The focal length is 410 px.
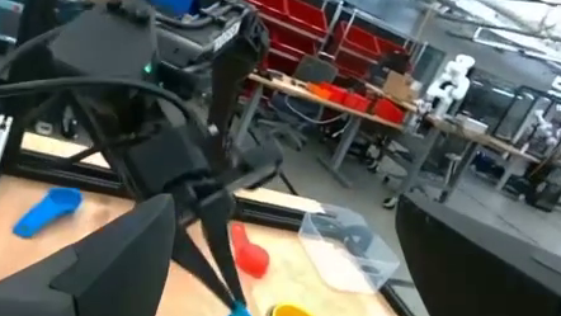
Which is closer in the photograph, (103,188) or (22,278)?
(22,278)

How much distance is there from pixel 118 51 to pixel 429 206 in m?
0.225

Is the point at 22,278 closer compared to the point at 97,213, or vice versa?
the point at 22,278

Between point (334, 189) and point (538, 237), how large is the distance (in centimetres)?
222.5

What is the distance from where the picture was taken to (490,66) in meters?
5.233

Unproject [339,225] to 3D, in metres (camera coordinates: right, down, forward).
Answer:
(0.128, 0.149, 0.942)

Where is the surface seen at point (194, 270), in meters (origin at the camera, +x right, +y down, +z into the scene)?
(-0.061, 0.079, 0.290)

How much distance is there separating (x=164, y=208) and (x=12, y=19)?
2.611 meters

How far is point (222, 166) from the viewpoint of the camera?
31.7cm

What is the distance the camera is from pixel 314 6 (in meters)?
4.426

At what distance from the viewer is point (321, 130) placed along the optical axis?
13.623 ft

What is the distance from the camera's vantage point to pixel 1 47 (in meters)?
2.278

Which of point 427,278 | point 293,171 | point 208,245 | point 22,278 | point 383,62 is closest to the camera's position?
point 22,278

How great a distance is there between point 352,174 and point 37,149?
3.670 m

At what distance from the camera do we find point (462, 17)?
16.740 feet

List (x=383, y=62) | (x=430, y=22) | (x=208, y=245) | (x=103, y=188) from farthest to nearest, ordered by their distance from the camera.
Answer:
(x=430, y=22), (x=383, y=62), (x=103, y=188), (x=208, y=245)

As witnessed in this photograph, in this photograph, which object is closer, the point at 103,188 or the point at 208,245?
the point at 208,245

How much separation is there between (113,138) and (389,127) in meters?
3.817

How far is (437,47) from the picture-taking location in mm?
5165

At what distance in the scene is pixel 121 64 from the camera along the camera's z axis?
25.3 cm

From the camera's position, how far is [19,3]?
2.143m

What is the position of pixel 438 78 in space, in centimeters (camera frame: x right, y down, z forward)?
(130.2, -66.8, 353.1)

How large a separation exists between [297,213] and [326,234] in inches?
3.08
